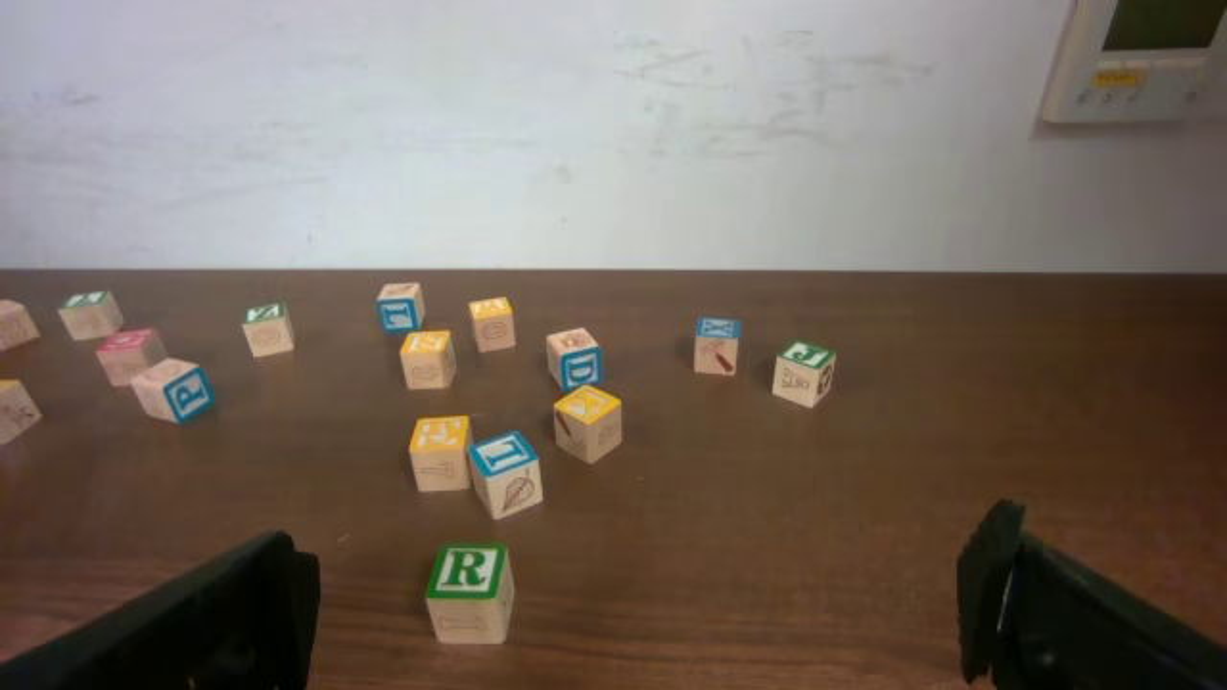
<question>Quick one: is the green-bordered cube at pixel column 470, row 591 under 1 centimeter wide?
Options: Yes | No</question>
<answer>No</answer>
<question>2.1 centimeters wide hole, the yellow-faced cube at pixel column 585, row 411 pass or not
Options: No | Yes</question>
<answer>No</answer>
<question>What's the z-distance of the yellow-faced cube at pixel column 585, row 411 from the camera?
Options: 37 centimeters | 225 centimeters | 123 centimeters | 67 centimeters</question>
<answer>37 centimeters</answer>
